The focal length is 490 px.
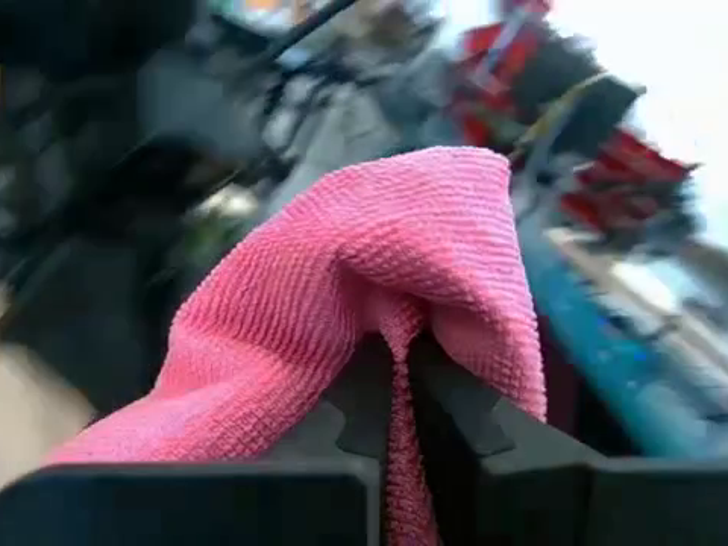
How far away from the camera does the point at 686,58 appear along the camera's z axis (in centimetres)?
256.0

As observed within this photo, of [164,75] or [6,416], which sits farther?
[6,416]

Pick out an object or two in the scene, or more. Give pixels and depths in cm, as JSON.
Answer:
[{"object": "microfiber cloth", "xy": [370, 288], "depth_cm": 9.2}]

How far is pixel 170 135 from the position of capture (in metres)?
0.177

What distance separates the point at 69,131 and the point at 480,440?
0.607ft

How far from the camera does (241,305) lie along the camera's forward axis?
9.3 centimetres

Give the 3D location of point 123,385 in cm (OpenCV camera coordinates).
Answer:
(-8.4, 3.9, 16.9)

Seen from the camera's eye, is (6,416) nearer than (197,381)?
No

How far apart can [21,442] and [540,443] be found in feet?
1.241

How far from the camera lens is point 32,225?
6.37 inches

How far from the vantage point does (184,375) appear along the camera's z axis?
9.1 cm

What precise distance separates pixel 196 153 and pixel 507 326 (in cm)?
14.8

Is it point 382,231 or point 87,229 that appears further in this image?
point 87,229

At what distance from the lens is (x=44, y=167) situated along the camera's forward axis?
171mm

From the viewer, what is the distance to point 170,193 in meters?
0.198

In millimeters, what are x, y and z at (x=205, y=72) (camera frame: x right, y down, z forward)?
(-62, -79, 191)

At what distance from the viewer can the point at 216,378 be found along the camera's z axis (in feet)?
0.291

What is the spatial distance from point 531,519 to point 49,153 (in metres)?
0.193
